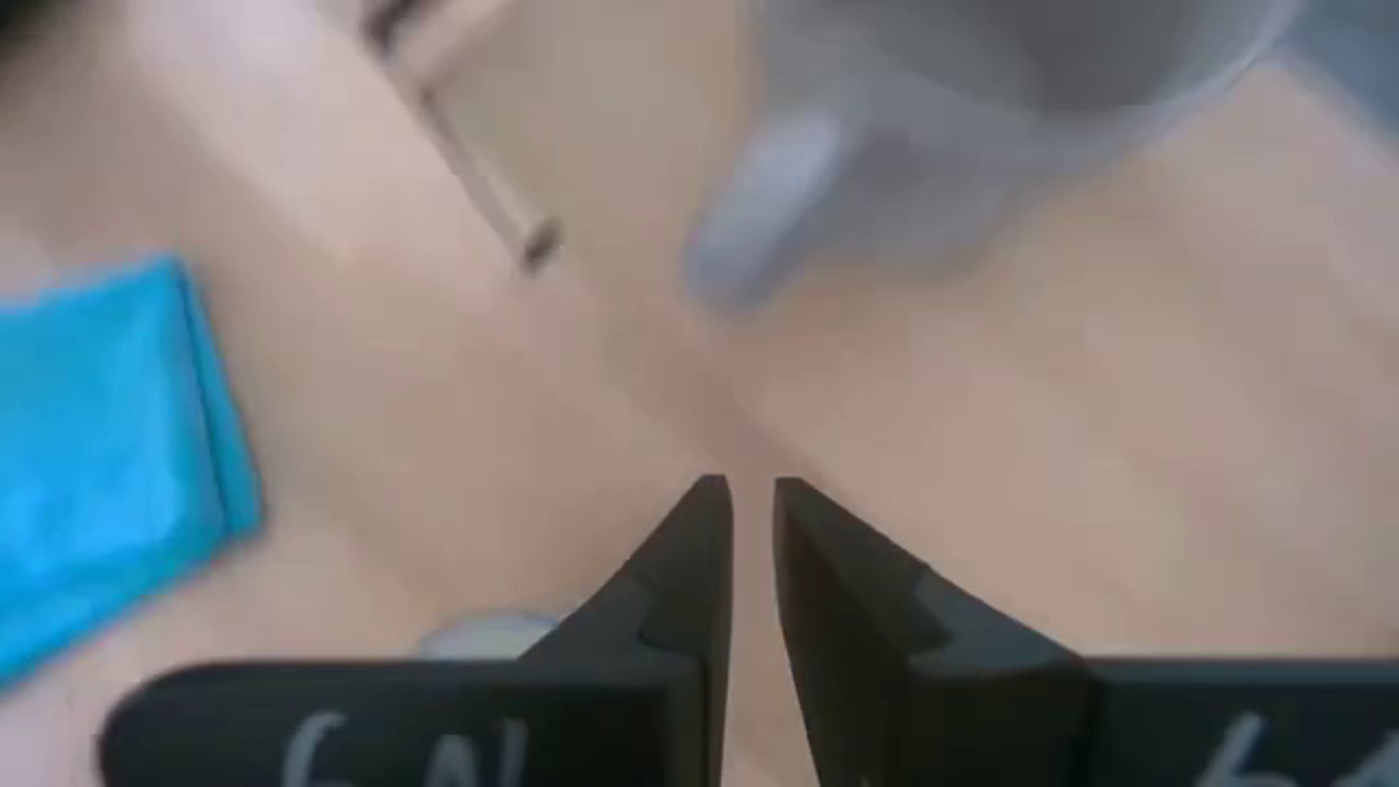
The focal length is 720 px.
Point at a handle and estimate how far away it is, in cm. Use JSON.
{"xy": [746, 248], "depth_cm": 12.6}
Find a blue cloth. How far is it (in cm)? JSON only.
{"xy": [127, 479], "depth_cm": 33.5}
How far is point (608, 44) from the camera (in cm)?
22.2
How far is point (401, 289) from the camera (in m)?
0.36
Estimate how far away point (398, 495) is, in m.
0.35
